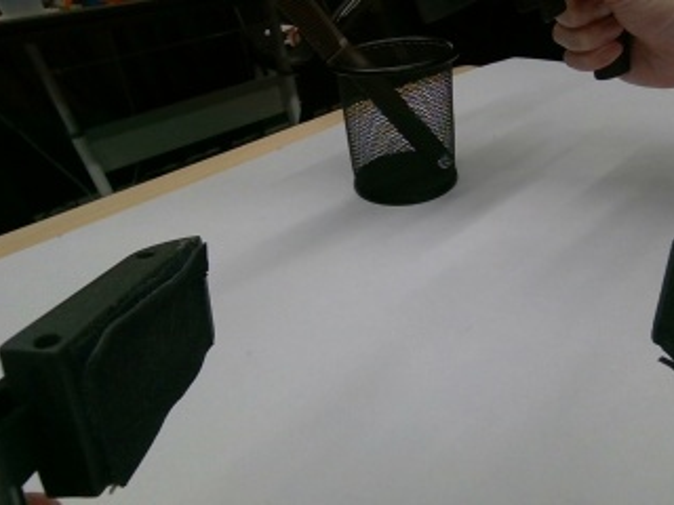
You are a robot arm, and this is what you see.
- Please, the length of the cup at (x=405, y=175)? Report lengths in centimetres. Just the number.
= 12.0
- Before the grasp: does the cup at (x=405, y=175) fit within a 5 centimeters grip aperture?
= no
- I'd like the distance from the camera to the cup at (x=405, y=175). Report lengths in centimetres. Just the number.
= 33.4
